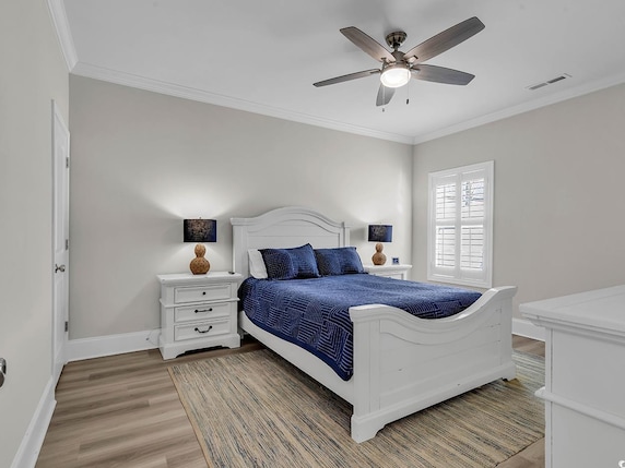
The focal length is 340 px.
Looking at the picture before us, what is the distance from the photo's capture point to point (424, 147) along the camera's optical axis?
5.38m

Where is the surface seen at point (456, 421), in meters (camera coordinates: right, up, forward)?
(0.89, -1.17, 2.17)

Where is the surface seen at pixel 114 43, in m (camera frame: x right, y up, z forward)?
(-1.62, 1.56, 2.74)

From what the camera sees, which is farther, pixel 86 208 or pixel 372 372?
pixel 86 208

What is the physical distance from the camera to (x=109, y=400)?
92.7 inches

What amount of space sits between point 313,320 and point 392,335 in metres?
0.56

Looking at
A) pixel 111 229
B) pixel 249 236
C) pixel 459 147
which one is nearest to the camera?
pixel 111 229

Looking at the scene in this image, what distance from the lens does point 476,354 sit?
2555mm

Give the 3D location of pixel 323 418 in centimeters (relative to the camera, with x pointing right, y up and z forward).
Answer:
(7, -117, 218)

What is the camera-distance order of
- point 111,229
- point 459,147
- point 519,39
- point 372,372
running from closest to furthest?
point 372,372 < point 519,39 < point 111,229 < point 459,147

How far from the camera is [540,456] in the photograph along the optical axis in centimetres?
183

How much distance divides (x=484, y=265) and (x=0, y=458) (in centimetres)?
472

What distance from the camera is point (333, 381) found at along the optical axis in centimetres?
218

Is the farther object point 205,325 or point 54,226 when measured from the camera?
point 205,325

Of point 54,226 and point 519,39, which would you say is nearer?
point 54,226

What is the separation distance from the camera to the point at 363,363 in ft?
6.46

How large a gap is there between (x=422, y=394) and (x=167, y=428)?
5.25 ft

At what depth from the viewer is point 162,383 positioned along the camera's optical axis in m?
2.66

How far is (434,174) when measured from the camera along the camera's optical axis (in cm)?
518

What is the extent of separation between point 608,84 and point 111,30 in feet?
14.7

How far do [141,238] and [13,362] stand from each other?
2.06m

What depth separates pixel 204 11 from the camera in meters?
2.36

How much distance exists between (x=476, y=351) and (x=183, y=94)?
3642mm
